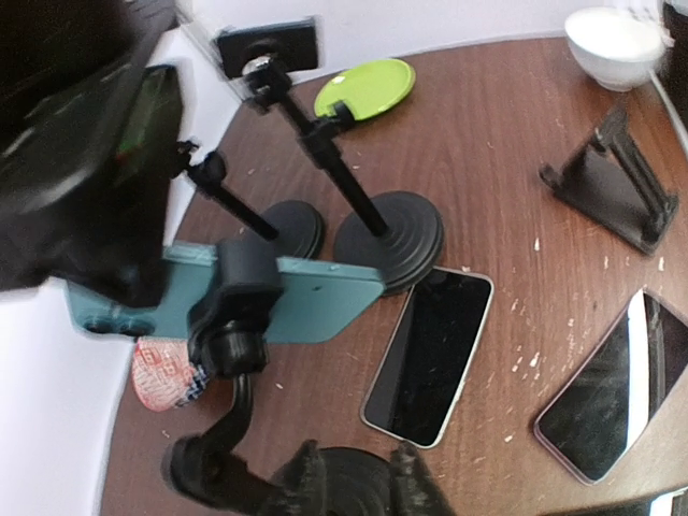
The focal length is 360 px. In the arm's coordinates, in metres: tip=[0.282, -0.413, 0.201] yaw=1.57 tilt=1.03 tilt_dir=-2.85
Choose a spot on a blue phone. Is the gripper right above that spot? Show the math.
Blue phone: at (326, 295)
Where the gripper would land: (463, 457)
Gap right in the picture: about -0.031 m
Gap up in the picture: about 0.073 m
Picture right, in the arm's axes = (cos(yaw), sin(yaw)) = (cos(1.57), sin(1.57)) = (0.001, 1.000)
Picture up, in the arm's axes = (-sin(yaw), cos(yaw)) = (-1.000, 0.001)
Move = gap right * picture right + gap up * picture up = -0.031 * (0.001, 1.000) + 0.073 * (-1.000, 0.001) = (-0.073, -0.031) m
Target = tip + move = (0.282, -0.413) + (-0.073, -0.031) = (0.209, -0.444) m
Length of the move = sqrt((-0.073)^2 + (-0.031)^2) = 0.079 m
Lined up (within 0.02 m)? 0.079 >= 0.02, so no
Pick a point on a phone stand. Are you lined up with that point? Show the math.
Phone stand: at (625, 198)
Where the gripper would land: (463, 457)
Gap right in the picture: about 0.184 m
Gap up in the picture: about 0.189 m
Picture right, in the arm's axes = (cos(yaw), sin(yaw)) = (cos(1.57), sin(1.57)) = (0.001, 1.000)
Picture up, in the arm's axes = (-sin(yaw), cos(yaw)) = (-1.000, 0.001)
Move = gap right * picture right + gap up * picture up = 0.184 * (0.001, 1.000) + 0.189 * (-1.000, 0.001) = (-0.189, 0.184) m
Target = tip + move = (0.282, -0.413) + (-0.189, 0.184) = (0.093, -0.229) m
Length of the move = sqrt((-0.189)^2 + 0.184^2) = 0.264 m
Lined up (within 0.02 m)? 0.264 >= 0.02, so no
